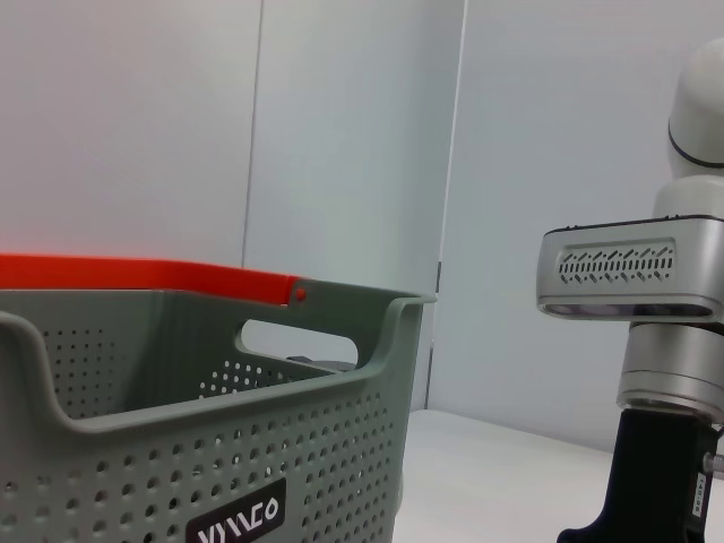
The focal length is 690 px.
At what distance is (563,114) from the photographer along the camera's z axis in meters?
0.88

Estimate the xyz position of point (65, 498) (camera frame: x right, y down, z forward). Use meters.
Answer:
(-0.092, 0.071, 0.222)

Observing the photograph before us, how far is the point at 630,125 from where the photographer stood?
2.741 feet

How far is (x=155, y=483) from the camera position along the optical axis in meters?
0.25

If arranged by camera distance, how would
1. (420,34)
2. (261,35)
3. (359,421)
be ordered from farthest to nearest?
(420,34) > (261,35) > (359,421)

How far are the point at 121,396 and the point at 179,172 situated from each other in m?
0.18

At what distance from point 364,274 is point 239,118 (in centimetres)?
26.7

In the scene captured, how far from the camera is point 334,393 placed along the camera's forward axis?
1.091ft

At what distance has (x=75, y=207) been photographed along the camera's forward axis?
0.49 m

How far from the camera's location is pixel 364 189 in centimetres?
78.6

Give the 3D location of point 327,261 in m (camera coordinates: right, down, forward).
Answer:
(-0.030, -0.015, 0.745)

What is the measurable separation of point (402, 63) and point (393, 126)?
7.3cm

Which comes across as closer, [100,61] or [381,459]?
[381,459]

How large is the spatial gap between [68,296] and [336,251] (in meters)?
0.33

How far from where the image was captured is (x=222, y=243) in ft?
2.02

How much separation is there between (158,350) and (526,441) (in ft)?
1.64

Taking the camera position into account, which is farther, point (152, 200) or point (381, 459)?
point (152, 200)

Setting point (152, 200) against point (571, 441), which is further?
point (571, 441)

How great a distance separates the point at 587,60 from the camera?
0.86 m

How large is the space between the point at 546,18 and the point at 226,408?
0.78 m

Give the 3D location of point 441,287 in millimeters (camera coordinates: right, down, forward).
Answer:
(121, 17, 964)

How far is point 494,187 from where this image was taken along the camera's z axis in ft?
3.02

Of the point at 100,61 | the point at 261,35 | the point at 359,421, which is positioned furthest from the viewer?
the point at 261,35
